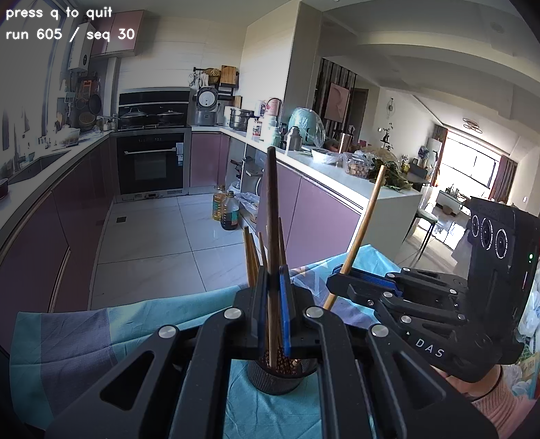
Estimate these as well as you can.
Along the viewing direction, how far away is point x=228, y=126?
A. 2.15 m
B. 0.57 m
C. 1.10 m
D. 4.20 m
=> A.
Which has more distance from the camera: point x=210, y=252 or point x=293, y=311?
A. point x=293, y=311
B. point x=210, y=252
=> B.
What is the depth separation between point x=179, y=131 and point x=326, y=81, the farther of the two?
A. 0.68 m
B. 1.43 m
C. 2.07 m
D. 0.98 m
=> D.
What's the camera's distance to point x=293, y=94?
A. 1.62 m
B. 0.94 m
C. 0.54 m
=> A.
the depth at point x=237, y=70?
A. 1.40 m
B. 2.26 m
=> B.
